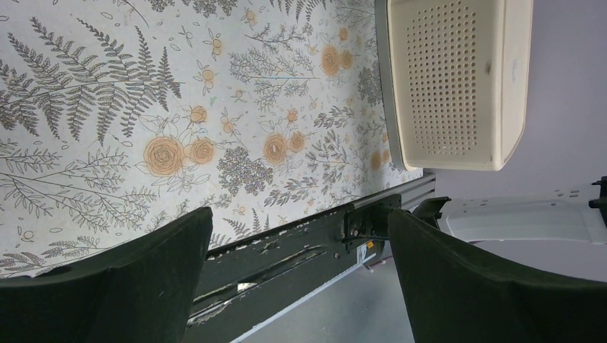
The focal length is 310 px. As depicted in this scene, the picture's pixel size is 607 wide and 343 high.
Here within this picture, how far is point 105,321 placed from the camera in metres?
0.070

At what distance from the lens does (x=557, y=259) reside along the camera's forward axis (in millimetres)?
685

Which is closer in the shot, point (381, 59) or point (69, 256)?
point (69, 256)

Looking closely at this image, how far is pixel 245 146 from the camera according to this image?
0.377m

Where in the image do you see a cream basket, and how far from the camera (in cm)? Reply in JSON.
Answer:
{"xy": [458, 78], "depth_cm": 51.0}

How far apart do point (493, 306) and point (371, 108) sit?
1.747 ft

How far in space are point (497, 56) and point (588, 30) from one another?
288mm

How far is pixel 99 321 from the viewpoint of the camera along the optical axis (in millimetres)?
68

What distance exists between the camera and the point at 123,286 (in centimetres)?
7.7

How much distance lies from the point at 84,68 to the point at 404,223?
0.909 feet

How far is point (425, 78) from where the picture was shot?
0.542 metres

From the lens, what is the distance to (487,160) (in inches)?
21.44

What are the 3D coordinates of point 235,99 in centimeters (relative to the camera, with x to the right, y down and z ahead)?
(-8.1, -8.8, 35.9)

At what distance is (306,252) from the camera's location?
48.1 cm

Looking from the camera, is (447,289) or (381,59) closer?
(447,289)

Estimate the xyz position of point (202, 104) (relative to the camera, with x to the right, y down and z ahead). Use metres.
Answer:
(-0.110, -0.076, 0.330)

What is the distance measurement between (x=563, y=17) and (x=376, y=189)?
0.501 m

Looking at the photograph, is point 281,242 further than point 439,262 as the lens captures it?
Yes
